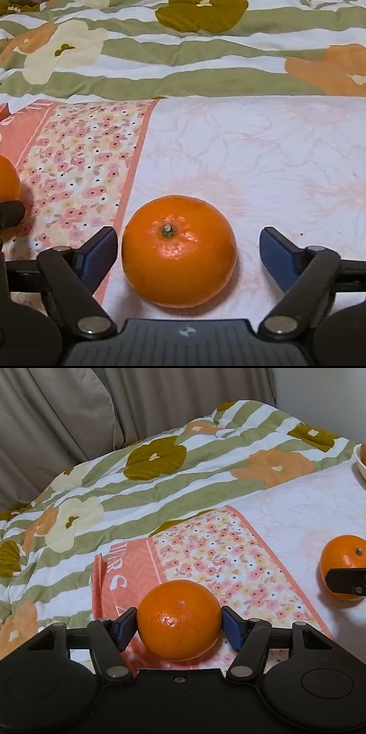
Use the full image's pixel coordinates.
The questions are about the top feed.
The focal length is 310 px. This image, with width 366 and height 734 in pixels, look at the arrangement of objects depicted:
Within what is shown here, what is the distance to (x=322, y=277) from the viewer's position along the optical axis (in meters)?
0.08

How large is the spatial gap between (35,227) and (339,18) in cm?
75.0

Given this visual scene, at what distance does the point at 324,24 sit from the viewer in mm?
614

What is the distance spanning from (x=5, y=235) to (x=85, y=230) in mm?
68

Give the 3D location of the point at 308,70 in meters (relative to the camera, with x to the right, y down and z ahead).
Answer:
(0.244, -0.214, 0.555)

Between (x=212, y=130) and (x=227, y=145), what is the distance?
20 millimetres

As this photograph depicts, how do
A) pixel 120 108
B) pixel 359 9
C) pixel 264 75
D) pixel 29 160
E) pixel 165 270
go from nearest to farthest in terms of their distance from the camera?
pixel 165 270 → pixel 29 160 → pixel 120 108 → pixel 264 75 → pixel 359 9

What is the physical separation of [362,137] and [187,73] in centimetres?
45.6

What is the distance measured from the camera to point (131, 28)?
2.515 ft

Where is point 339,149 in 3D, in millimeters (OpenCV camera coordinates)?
(115, -23, 214)

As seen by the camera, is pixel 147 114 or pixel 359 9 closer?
pixel 147 114

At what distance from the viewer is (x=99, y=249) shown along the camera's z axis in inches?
4.67

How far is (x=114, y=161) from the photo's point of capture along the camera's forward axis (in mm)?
241

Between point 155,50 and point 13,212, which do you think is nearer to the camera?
point 13,212

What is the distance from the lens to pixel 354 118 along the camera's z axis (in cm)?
22.9

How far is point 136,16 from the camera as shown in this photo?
0.81m

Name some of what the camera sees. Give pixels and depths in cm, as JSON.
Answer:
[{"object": "floral cloth", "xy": [79, 168], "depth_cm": 24.3}]

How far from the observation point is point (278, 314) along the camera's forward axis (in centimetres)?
6.4
